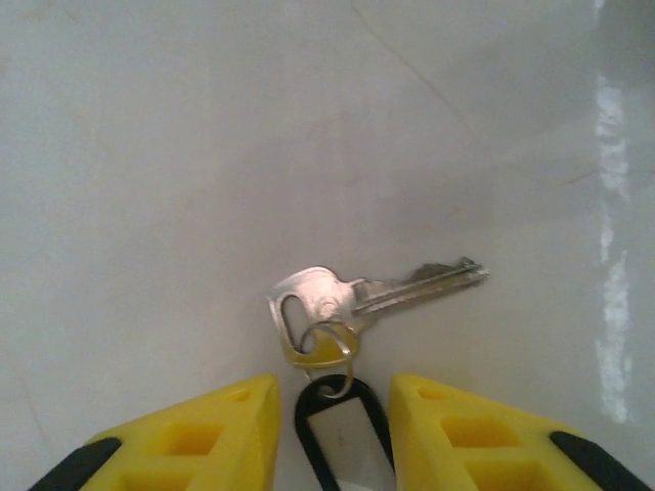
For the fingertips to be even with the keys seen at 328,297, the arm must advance 1.5 centimetres.
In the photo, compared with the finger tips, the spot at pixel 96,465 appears lower.
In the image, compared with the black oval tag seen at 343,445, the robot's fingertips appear higher.
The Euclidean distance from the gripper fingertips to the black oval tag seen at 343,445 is 1.8 centimetres.
